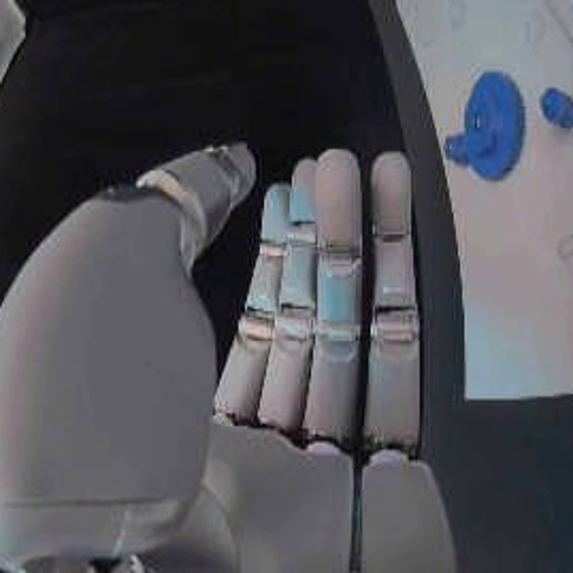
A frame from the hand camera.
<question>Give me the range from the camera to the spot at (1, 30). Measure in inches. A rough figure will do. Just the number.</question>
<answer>31</answer>
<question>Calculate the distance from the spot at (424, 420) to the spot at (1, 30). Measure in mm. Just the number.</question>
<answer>2166</answer>
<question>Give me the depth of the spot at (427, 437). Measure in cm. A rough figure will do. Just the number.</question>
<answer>31</answer>
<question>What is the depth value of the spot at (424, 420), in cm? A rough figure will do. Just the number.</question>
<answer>32</answer>
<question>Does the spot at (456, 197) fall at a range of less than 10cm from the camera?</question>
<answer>No.</answer>
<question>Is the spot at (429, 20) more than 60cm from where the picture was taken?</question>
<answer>No.</answer>
